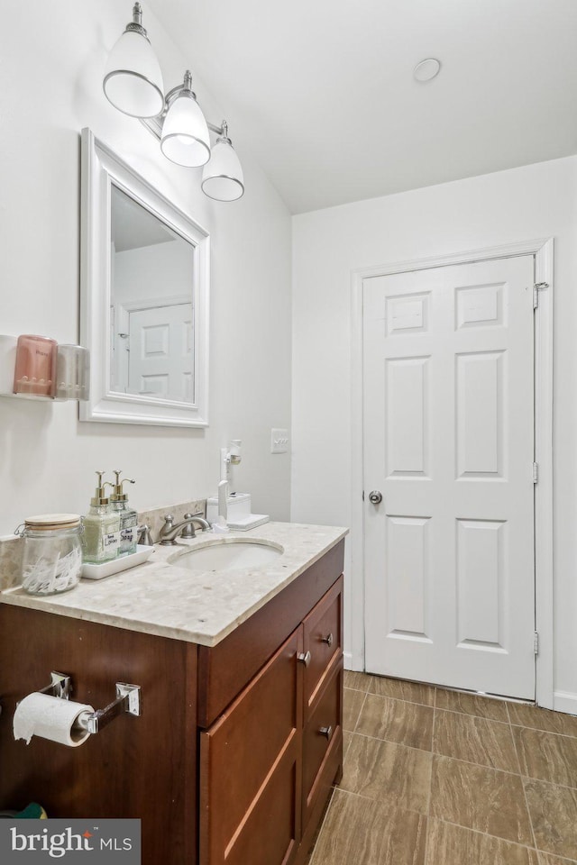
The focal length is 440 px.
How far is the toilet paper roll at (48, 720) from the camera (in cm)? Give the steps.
Edges: (14, 712), (93, 712)
True span ≈ 12.5 cm
Apparent span = 93 − 14 = 79 px
Depth = focal length × true span ÷ apparent span = 440 × 12.5 ÷ 79 = 69.6 cm
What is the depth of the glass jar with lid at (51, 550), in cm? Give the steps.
Edges: (51, 515), (51, 595)
True span ≈ 15.0 cm
Apparent span = 595 − 515 = 80 px
Depth = focal length × true span ÷ apparent span = 440 × 15.0 ÷ 80 = 82.5 cm
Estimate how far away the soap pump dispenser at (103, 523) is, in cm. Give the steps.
Edges: (100, 471), (100, 563)
True span ≈ 20.2 cm
Apparent span = 563 − 471 = 92 px
Depth = focal length × true span ÷ apparent span = 440 × 20.2 ÷ 92 = 96.6 cm
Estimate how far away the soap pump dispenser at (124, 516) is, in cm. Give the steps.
Edges: (120, 471), (127, 554)
True span ≈ 20.0 cm
Apparent span = √((127 − 120)² + (554 − 471)²) = 83 px
Depth = focal length × true span ÷ apparent span = 440 × 20.0 ÷ 83 = 106.0 cm
